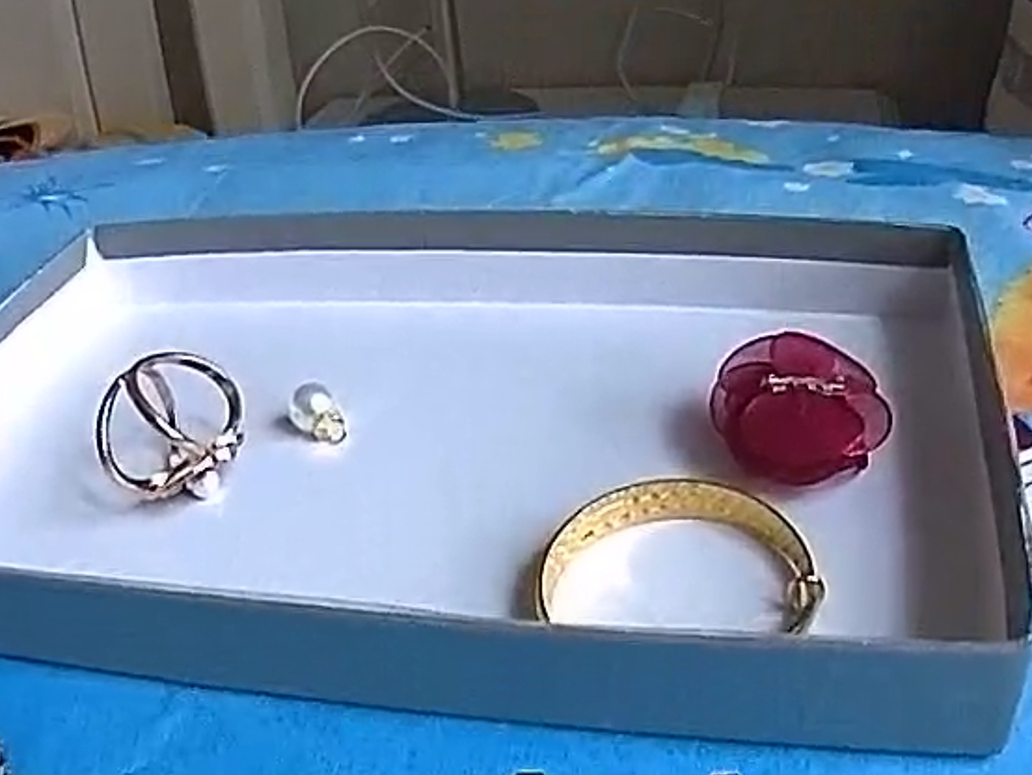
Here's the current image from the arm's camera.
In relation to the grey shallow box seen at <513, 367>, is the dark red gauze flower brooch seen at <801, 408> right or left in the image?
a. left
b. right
b
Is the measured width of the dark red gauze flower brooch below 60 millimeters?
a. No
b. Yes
b
